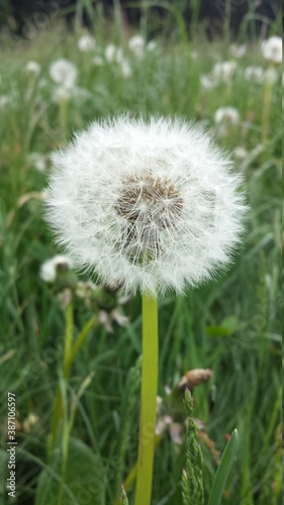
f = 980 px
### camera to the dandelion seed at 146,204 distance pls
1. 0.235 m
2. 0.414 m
1.

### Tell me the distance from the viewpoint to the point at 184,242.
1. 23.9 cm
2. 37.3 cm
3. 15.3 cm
1.

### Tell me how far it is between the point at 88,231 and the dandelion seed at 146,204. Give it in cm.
1.8 cm

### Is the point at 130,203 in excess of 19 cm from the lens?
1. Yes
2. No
1.

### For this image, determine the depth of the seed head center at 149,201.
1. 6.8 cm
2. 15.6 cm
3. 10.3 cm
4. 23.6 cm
4.

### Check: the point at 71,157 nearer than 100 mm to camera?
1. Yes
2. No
2.

